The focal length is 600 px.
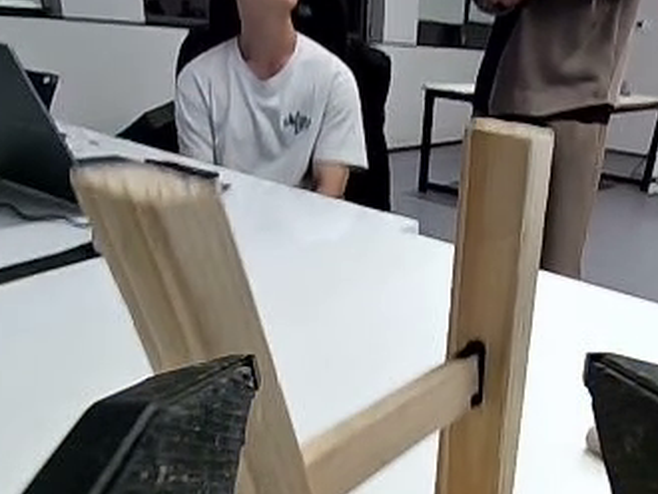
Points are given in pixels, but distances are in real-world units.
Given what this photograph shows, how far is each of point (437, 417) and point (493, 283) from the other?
0.196 ft

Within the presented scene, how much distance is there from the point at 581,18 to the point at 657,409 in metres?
1.218

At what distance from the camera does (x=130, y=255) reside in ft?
0.471

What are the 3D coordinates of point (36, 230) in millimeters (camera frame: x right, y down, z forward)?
(-373, -17, 844)

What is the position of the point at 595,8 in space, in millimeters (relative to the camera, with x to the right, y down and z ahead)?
(484, -429, 1117)

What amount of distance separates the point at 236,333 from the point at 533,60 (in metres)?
1.167

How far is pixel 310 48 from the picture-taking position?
1219 mm

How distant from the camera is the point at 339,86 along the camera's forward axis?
48.40 inches

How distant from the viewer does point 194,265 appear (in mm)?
139

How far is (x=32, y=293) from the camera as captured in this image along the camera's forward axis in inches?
25.84

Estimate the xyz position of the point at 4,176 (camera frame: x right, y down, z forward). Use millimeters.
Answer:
(-476, -98, 988)

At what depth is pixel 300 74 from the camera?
47.56 inches

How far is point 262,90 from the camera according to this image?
3.998ft

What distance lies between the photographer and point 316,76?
3.983ft

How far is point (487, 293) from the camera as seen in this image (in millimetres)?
245
